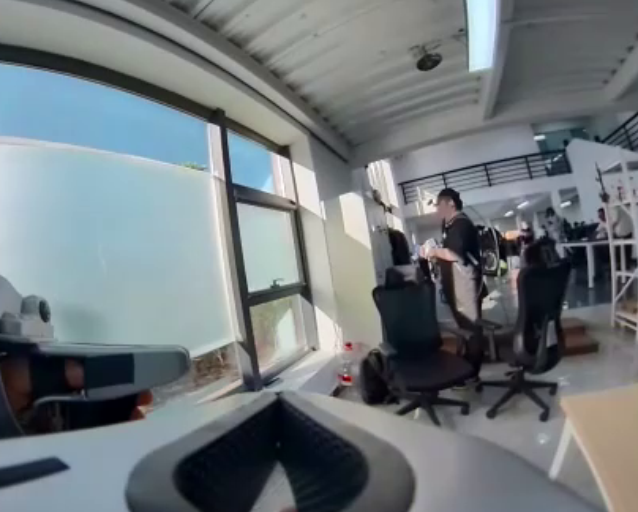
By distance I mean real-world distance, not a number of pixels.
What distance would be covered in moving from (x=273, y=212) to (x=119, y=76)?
60.93 inches

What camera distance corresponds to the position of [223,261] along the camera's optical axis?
1534 mm

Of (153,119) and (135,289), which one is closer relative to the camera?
(135,289)

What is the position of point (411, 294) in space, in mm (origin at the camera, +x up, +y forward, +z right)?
(-288, 1781, 712)

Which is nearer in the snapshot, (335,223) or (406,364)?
(406,364)

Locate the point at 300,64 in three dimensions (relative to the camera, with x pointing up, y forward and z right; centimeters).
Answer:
(153.9, 163.3, -9.5)

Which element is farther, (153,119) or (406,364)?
(406,364)

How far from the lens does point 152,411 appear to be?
941 mm

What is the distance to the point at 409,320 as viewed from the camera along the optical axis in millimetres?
1738

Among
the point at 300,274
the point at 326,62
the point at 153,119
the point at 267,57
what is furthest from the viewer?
the point at 300,274

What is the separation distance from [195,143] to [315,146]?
1306mm

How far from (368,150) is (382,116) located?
586 millimetres

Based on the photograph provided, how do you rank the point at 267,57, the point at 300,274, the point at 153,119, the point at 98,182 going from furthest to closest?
the point at 300,274 > the point at 267,57 > the point at 153,119 > the point at 98,182

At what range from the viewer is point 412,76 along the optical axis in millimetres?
1938

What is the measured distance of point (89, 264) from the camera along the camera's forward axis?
0.80m

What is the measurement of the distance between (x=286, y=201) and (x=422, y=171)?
5.42 metres

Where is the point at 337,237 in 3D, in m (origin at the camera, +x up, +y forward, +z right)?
(0.167, 2.188, 0.168)

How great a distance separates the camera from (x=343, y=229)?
2.16 m

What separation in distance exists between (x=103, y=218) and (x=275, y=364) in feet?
5.34

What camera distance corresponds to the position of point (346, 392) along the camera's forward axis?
1.98 m

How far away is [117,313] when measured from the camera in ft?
2.91

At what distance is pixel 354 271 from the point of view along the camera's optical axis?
210.8 centimetres

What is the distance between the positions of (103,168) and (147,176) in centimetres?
25.8
